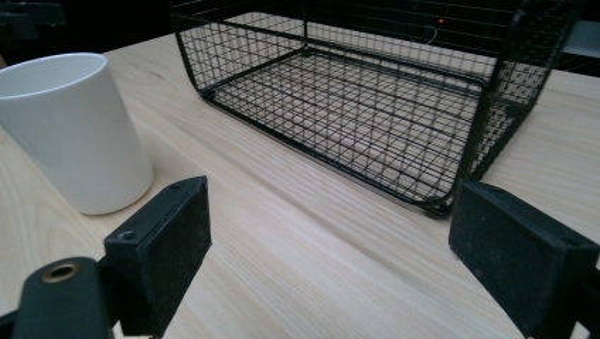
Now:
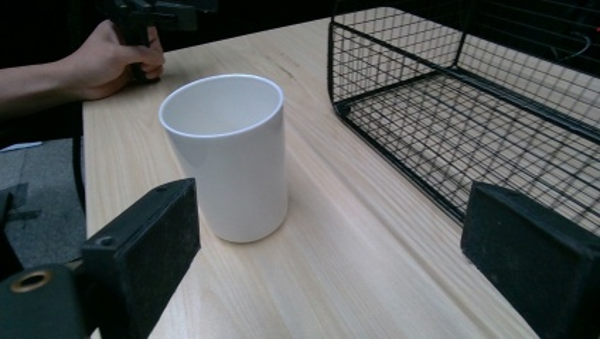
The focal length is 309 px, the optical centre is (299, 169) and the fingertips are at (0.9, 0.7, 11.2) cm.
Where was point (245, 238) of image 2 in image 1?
[108, 205]
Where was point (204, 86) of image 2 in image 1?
[32, 67]
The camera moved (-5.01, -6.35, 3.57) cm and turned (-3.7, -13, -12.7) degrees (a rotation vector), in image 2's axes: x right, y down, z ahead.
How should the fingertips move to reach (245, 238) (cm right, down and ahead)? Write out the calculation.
In image 1: (108, 205)
Lens distortion: small
With the camera's turn undone = (108, 205) rotated by (3.7, 13, 12.7) degrees = (193, 151)
Parallax in y = 151 - 238 = -87 px
Pixels from centre = 151 - 169 = -18 px
Depth = (focal length × move down - pixels from centre × move ahead) / parallax = (309 × (-6.35) - (-18) × 3.57) / (-87) = (-1962.15 - (-64.26)) / (-87) = -1897.89 / (-87) = 21.8 cm
Right of the camera = (x - centre x) × depth / focal length = (245 - 299) × 21.8 / 309 = -3.8 cm
Down from the camera = (y - centre y) × depth / focal length = (238 - 169) × 21.8 / 309 = 4.9 cm
Offset = (right, down, depth) - fingertips = (-3.8, 4.9, 21.8) - (0.9, 0.7, 11.2) = (-4.7, 4.2, 10.6) cm
If I closed now, would that point be between the fingertips? no
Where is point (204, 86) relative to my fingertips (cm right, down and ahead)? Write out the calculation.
In image 1: (32, 67)
Lens distortion: small
With the camera's turn undone = (32, 67) rotated by (3.7, 13, 12.7) degrees = (156, 17)
Parallax in y = 17 - 86 = -69 px
Pixels from centre = 17 - 169 = -152 px
Depth = (focal length × move down - pixels from centre × move ahead) / parallax = (309 × (-6.35) - (-152) × 3.57) / (-69) = (-1962.15 - (-542.64)) / (-69) = -1419.51 / (-69) = 20.6 cm
Right of the camera = (x - centre x) × depth / focal length = (204 - 299) × 20.6 / 309 = -6.3 cm
Down from the camera = (y - centre y) × depth / focal length = (86 - 169) × 20.6 / 309 = -5.5 cm
Offset = (right, down, depth) - fingertips = (-6.3, -5.5, 20.6) - (0.9, 0.7, 11.2) = (-7.2, -6.2, 9.4) cm
If I closed now, would that point be between the fingertips? no
